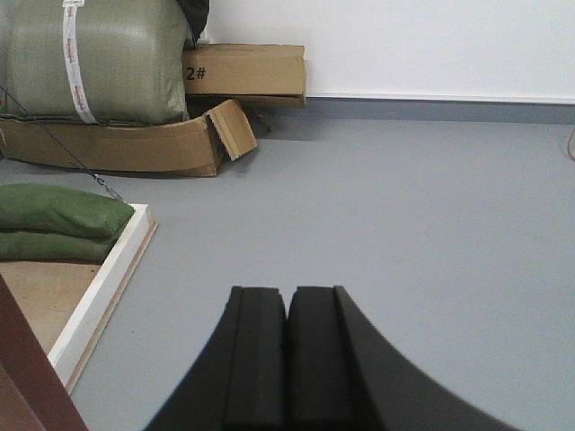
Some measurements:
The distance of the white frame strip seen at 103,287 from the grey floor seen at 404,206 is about 1.04 m.
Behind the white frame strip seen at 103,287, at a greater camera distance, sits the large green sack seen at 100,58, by 0.31 m.
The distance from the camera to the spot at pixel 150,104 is 1.58 m.
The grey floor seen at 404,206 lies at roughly 1.64 m from the camera.
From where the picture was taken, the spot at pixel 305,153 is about 1.95 m away.
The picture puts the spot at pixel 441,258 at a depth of 1.42 m.
